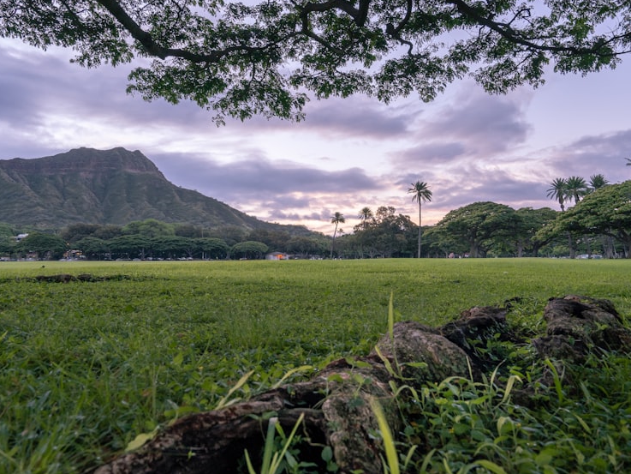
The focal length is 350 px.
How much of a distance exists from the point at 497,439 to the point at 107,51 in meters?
10.8

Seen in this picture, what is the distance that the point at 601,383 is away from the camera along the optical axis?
105 inches

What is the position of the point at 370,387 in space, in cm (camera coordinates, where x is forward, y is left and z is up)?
(211, -33, -90)

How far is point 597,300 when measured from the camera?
169 inches

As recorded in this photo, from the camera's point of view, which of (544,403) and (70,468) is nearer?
(70,468)

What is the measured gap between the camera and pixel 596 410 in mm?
2231

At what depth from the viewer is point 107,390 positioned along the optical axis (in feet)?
7.05

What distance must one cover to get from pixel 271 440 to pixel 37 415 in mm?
1304

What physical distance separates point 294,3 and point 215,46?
88.3 inches

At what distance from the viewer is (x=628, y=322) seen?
4.71 meters

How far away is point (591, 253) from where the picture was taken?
7729 cm

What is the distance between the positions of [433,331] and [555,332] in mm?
1242

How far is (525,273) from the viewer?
587 inches

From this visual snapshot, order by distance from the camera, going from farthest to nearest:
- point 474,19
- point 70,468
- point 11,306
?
1. point 474,19
2. point 11,306
3. point 70,468

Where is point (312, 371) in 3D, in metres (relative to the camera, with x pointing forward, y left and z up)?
(2.76, 0.02, -1.05)

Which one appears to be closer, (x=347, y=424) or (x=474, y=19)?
(x=347, y=424)

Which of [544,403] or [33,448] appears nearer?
[33,448]

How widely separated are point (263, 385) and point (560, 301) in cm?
374

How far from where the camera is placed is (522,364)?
9.78ft

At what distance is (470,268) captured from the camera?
19096 millimetres

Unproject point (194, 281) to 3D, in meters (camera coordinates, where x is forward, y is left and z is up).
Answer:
(10.97, 3.75, -1.39)

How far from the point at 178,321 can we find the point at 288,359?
2368 mm

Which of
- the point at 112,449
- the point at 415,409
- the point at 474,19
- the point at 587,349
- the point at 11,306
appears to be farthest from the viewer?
the point at 474,19
